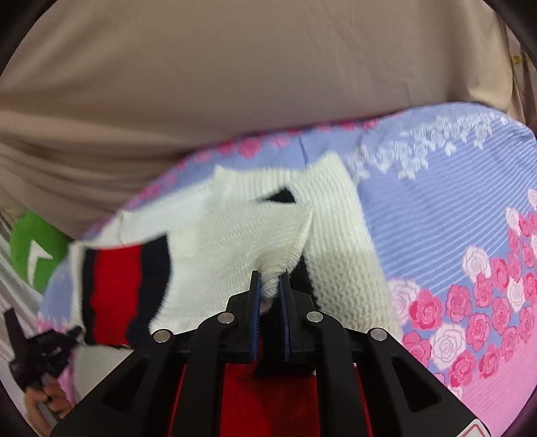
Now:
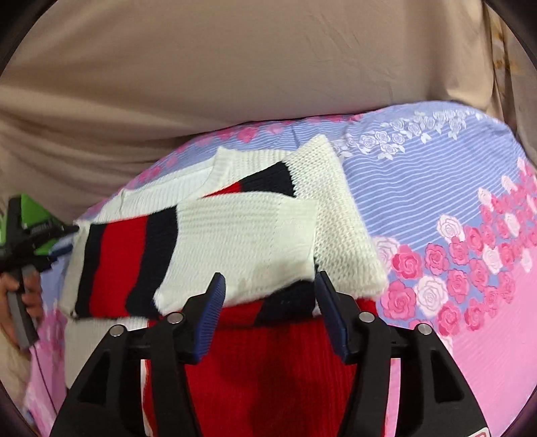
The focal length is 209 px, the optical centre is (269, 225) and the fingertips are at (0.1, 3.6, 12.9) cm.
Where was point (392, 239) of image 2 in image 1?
[411, 283]
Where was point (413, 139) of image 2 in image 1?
[436, 151]
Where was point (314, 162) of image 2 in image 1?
[324, 187]
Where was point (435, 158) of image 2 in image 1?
[461, 173]
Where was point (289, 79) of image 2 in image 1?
[293, 83]
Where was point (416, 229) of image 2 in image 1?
[439, 268]
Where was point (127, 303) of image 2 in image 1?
[128, 333]
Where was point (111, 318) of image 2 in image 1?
[115, 347]
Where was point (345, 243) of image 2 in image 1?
[356, 289]
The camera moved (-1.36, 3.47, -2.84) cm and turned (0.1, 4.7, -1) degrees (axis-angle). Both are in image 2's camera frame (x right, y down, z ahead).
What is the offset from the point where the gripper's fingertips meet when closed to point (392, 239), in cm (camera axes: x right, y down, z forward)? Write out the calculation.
Same point in image 1: (411, 283)
Lens distortion: too large to triangulate
Depth by eye ≈ 17.2 cm
Right of the camera ≈ 11.5 cm
Down from the camera ≈ 1.3 cm
Offset = (right, down, depth) - fingertips = (11.5, 1.3, 17.2) - (0.1, 3.6, 12.9) = (11.4, -2.3, 4.3) cm
Is that point where the fingertips would close? no
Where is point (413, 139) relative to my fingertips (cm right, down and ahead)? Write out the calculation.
Same point in image 1: (436, 151)
Lens distortion: too large to triangulate
Depth by eye ≈ 22.1 cm
Right of the camera ≈ 20.0 cm
Down from the camera ≈ -12.0 cm
Offset = (right, down, depth) - fingertips = (20.0, -12.0, 22.1) - (0.1, 3.6, 12.9) = (19.9, -15.6, 9.2) cm
Is that point where the fingertips would close? no
